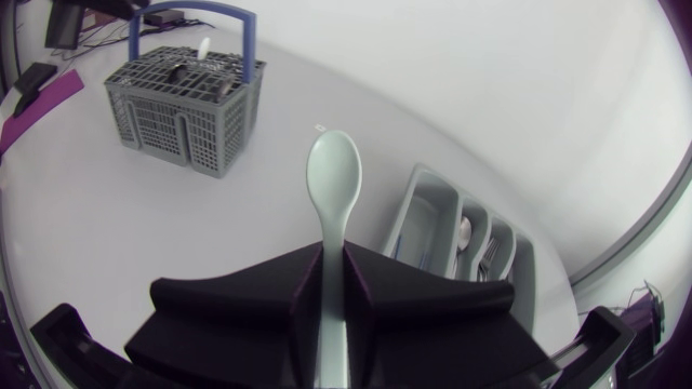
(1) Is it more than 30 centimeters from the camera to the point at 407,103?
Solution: yes
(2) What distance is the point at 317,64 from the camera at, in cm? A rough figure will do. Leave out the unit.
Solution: 68
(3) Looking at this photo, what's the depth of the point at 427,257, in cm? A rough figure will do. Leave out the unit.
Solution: 32
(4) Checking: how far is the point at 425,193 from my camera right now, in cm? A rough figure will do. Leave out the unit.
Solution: 39
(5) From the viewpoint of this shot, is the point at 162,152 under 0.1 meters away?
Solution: no
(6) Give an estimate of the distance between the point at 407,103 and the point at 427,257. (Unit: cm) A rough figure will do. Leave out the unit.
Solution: 45
